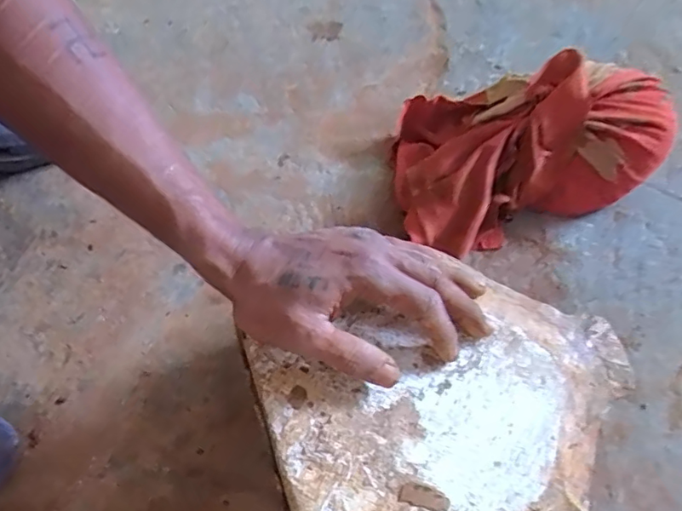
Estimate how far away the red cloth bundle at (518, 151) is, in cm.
49.9
